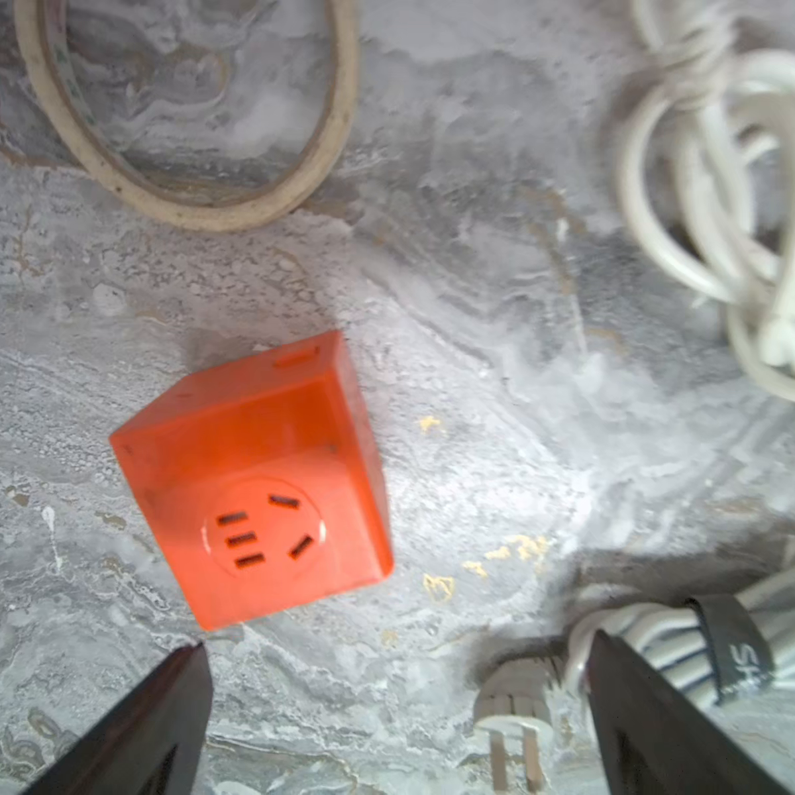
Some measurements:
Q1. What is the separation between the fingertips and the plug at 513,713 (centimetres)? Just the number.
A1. 12.6

